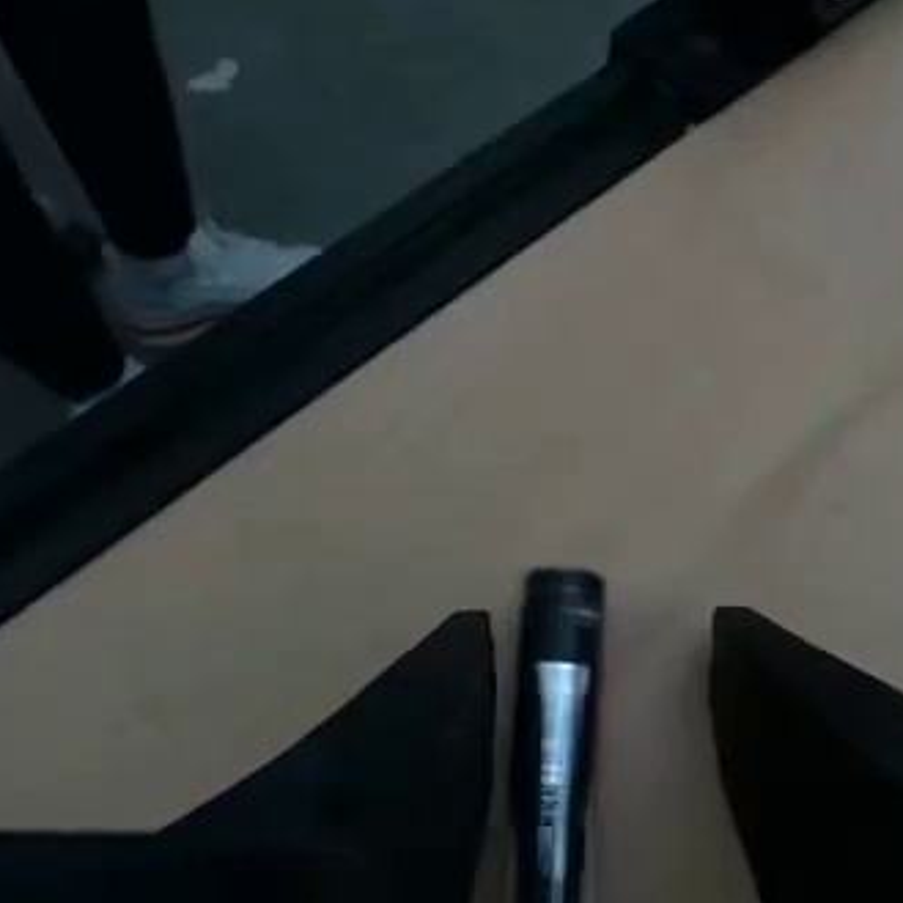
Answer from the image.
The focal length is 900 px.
lateral gap to the silvery battery (cm; count right as positive)	-0.5
